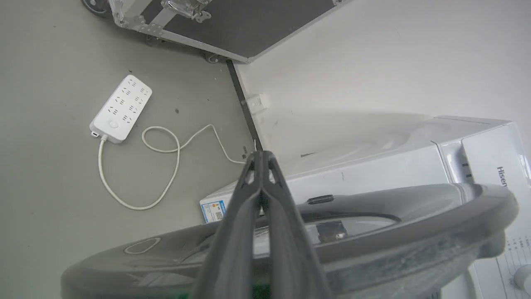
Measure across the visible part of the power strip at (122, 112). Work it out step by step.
True size: about 10.1 cm
Endpoints: (107, 101), (135, 121)
Size in pixels = sqrt((135 - 107)^2 + (121 - 101)^2) = 34 px
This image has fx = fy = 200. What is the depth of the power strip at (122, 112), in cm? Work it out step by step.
Depth = focal length * true size / size in pixels = 200 * 10.1 / 34 = 59.4 cm
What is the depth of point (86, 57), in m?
0.614
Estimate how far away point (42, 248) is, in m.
0.405
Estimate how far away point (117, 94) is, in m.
0.643
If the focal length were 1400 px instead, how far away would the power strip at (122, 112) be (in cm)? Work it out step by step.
Depth = focal length * true size / size in pixels = 1400 * 10.1 / 34 = 415.9 cm
